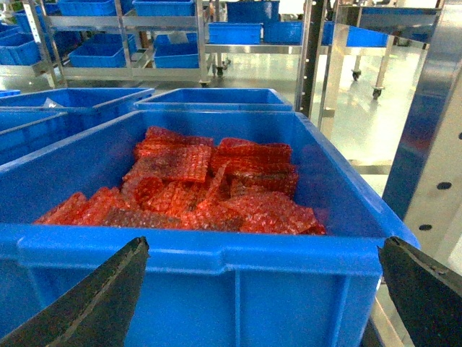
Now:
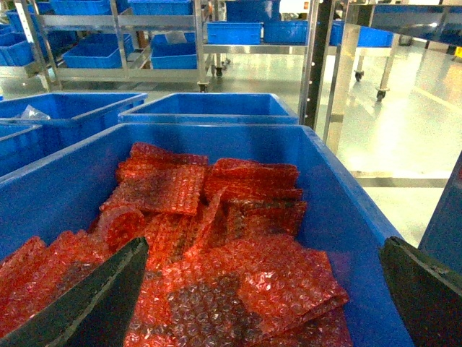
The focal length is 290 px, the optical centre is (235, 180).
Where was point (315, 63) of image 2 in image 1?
[309, 60]
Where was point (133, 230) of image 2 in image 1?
[153, 192]
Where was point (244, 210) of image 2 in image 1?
[245, 181]
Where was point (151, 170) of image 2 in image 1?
[165, 149]
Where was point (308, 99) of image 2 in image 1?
[303, 93]
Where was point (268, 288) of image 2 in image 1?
[263, 223]
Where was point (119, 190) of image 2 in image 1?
[138, 164]
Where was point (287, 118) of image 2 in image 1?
[283, 106]
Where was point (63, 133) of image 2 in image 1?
[85, 119]
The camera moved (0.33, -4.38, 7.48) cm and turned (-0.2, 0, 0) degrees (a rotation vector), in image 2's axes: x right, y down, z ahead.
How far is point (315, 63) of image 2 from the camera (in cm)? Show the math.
Match in image 1: (309, 60)
Lens distortion: small
Without the rotation = (309, 60) rotated by (0.2, 0, 0) degrees = (309, 59)
Shift in x = 309 − 315 = -6 px, too small to triangulate
Depth ≈ 74.1 cm
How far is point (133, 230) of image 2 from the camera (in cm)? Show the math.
Match in image 1: (153, 192)
Lens distortion: small
Without the rotation = (153, 192) rotated by (0.2, 0, 0) degrees = (153, 191)
Shift in y = 191 − 230 = -39 px
Pixels from centre = 191 − 180 = 11 px
Depth = (focal length × move down − pixels from centre × move ahead) ÷ shift = (290 × (-4.38) − 11 × 7.48) ÷ (-39) = (-1270.2 − 82.28) ÷ (-39) = -1352.48 ÷ (-39) = 34.7 cm
